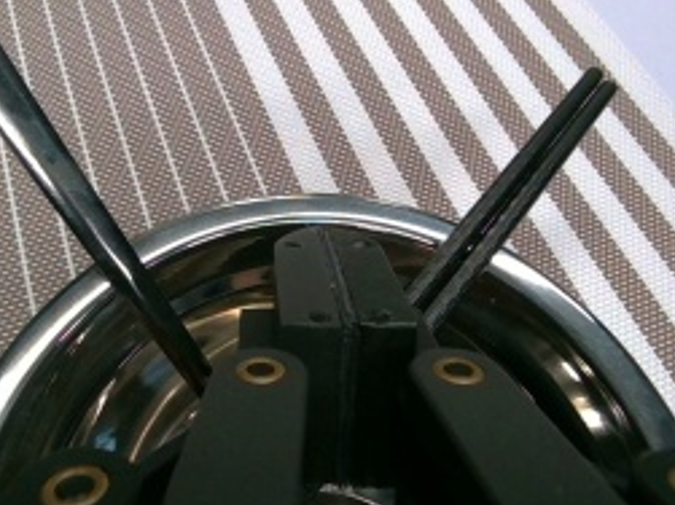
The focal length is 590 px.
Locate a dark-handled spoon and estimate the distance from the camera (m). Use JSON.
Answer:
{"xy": [4, 116], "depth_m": 0.099}

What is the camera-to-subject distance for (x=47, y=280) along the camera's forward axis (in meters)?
0.163

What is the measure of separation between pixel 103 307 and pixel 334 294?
0.172 ft

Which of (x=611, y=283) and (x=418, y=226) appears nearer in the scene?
(x=418, y=226)

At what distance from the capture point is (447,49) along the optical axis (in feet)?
0.760

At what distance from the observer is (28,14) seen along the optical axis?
20.8 centimetres

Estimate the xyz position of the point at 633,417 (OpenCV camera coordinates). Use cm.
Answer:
(5.5, 3.1, 11.7)

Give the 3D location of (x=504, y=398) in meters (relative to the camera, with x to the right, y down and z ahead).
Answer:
(0.019, 0.017, 0.069)

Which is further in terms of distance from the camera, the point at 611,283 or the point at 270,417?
the point at 611,283

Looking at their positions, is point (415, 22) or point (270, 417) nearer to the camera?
point (270, 417)

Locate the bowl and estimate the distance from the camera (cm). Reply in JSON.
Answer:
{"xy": [146, 251], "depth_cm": 11.7}

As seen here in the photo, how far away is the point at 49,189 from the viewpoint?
0.105 metres

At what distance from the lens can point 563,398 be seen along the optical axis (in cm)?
12.0

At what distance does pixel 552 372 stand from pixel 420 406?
2.45 inches

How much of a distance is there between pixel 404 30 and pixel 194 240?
0.498ft

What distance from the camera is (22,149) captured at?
10.2 centimetres

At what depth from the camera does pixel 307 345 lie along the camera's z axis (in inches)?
3.10

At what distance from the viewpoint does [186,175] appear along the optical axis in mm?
187

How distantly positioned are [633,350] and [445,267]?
0.108m
